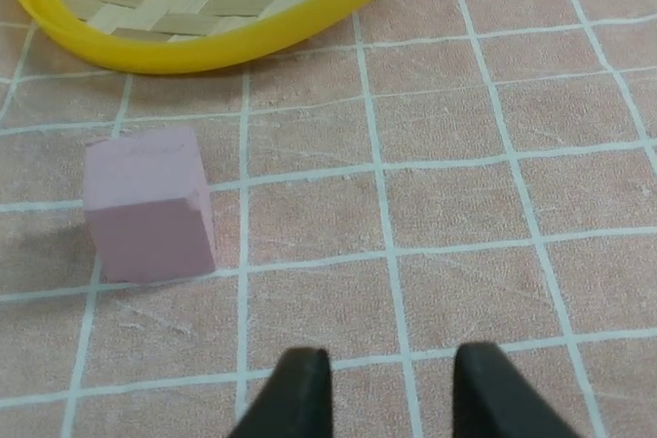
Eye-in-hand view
1. Tell me the width of the pink cube near (145, 182) in the real world. Use cm.
~3.6 centimetres
2. So how far away from us is the pink cube near (145, 182) in this picture, in cm?
~26.6 centimetres
